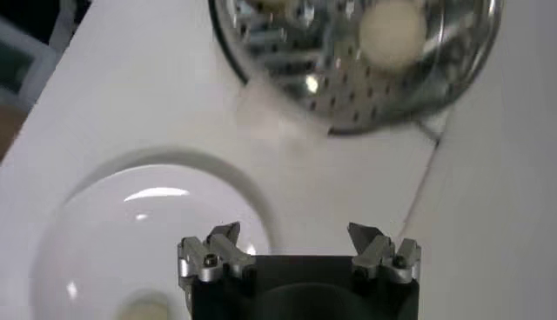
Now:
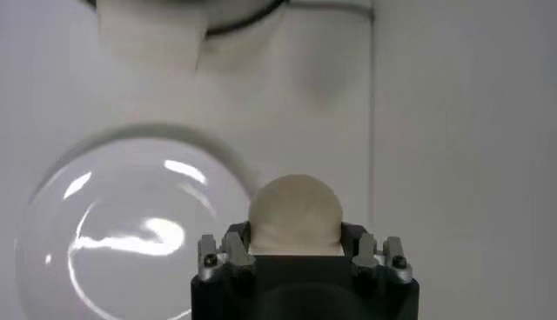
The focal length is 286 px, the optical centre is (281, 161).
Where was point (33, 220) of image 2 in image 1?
[76, 206]
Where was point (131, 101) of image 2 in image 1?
[207, 132]
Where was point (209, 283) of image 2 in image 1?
on the gripper
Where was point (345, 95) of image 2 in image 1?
[388, 201]
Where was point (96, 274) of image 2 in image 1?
[103, 275]
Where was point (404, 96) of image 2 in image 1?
[444, 233]
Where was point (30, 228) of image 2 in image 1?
[70, 212]
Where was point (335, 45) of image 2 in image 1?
[398, 155]
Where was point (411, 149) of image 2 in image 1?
[433, 285]
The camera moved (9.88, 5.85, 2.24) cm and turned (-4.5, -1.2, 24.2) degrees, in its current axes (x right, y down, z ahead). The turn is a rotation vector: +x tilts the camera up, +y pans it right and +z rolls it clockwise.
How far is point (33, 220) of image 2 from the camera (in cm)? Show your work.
Match in image 1: (76, 206)
Lens distortion: small
Corrected for the turn = (76, 206) rotated by (4.5, 1.2, -24.2) degrees = (119, 259)
Parallax in x = 119 − 33 = 86 px
Pixels from centre = 119 − 281 = -162 px
Depth = (focal length × move right − pixels from centre × move ahead) ÷ parallax = (286 × 9.88 − (-162) × 2.24) ÷ 86 = (2825.68 − (-362.88)) ÷ 86 = 3188.56 ÷ 86 = 37.1 cm
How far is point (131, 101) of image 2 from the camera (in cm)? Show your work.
Match in image 1: (207, 132)
Lens distortion: small
Corrected for the turn = (207, 132) rotated by (4.5, 1.2, -24.2) degrees = (203, 142)
Parallax in x = 203 − 131 = 72 px
Pixels from centre = 203 − 281 = -78 px
Depth = (focal length × move right − pixels from centre × move ahead) ÷ parallax = (286 × 9.88 − (-78) × 2.24) ÷ 72 = (2825.68 − (-174.72)) ÷ 72 = 3000.4 ÷ 72 = 41.7 cm
